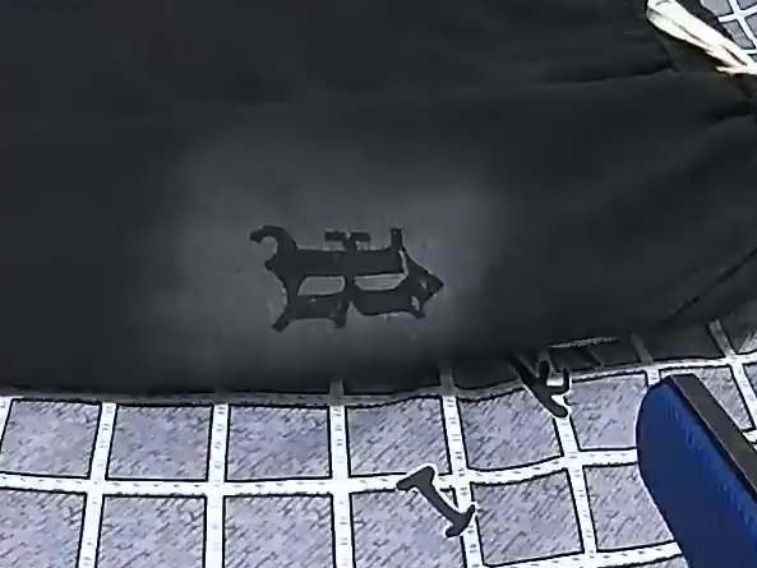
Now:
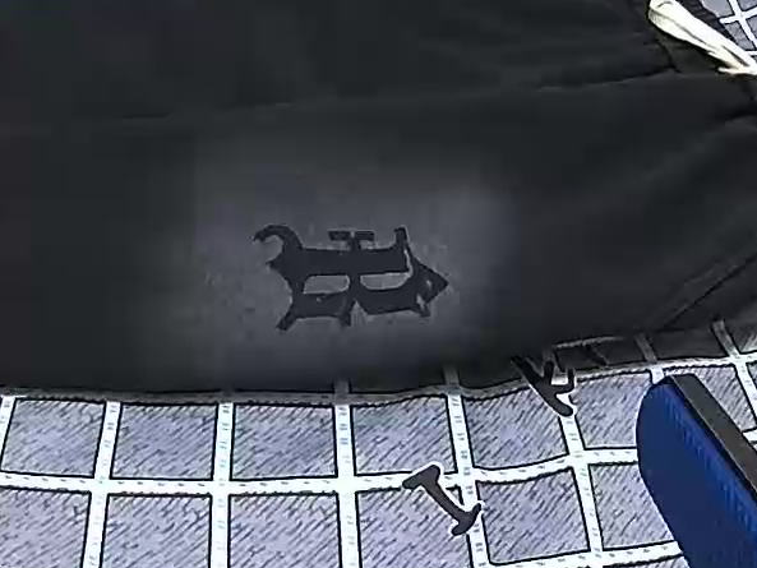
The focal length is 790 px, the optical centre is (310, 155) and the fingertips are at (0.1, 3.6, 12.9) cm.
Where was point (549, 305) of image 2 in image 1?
[545, 306]
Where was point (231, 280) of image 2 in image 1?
[227, 280]
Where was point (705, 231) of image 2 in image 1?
[701, 231]
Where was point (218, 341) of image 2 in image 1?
[213, 341]
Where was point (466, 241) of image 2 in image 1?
[462, 242]
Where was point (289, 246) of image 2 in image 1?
[284, 247]
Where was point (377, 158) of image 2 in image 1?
[372, 158]
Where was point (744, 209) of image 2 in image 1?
[741, 209]
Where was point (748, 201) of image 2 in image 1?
[745, 200]
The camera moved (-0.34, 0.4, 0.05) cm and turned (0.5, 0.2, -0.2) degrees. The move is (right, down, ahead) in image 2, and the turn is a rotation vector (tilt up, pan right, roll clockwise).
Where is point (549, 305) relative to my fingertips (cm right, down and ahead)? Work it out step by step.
Match in image 1: (545, 306)
Lens distortion: too large to triangulate
Depth: about 28.3 cm
Right of the camera: about 8.9 cm
Down from the camera: about 5.7 cm
Offset = (right, down, depth) - fingertips = (8.9, 5.7, 28.3) - (0.1, 3.6, 12.9) = (8.8, 2.1, 15.4) cm
Would the fingertips close on that exact spot? no
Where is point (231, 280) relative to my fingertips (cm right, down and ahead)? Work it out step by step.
Match in image 1: (227, 280)
Lens distortion: small
With the camera's turn undone = (227, 280) rotated by (-0.5, -0.2, 0.2) degrees = (224, 287)
Parallax in x = 224 - 231 = -7 px, too small to triangulate
Depth: about 29.7 cm
Right of the camera = (x - centre x) * depth / focal length = (231 - 310) * 29.7 / 790 = -3.0 cm
Down from the camera = (y - centre y) * depth / focal length = (280 - 155) * 29.7 / 790 = 4.7 cm
Offset = (right, down, depth) - fingertips = (-3.0, 4.7, 29.7) - (0.1, 3.6, 12.9) = (-3.1, 1.1, 16.8) cm
Would the fingertips close on that exact spot? no
